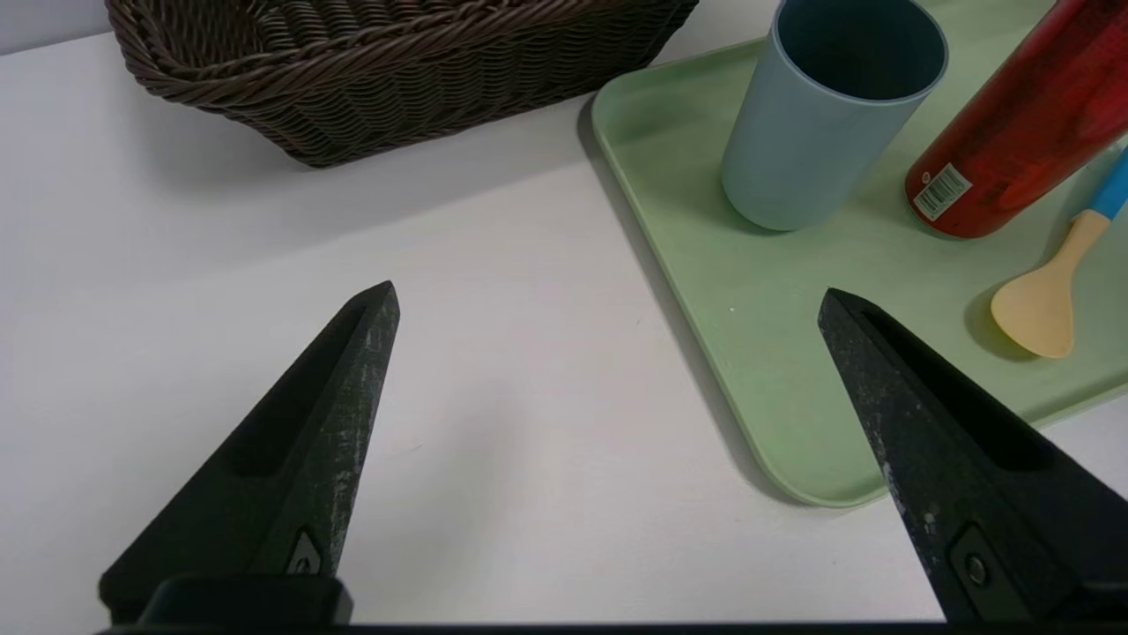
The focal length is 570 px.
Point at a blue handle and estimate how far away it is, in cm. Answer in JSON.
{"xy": [1112, 190], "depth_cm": 30.5}
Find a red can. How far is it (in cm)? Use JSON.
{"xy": [1022, 132], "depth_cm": 24.6}
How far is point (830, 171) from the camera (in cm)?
25.6
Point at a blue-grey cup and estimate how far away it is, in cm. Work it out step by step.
Pixel: (820, 132)
Opposite edges: (749, 80), (894, 136)
Size in pixels = √((894 − 749)² + (136 − 80)²) = 155 px
True size ≈ 6.5 cm
Depth = focal length × true size ÷ size in pixels = 570 × 6.5 ÷ 155 = 23.9 cm
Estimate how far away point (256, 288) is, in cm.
29.9
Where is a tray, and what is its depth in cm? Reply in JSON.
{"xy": [793, 398], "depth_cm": 27.4}
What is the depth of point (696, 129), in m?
0.341
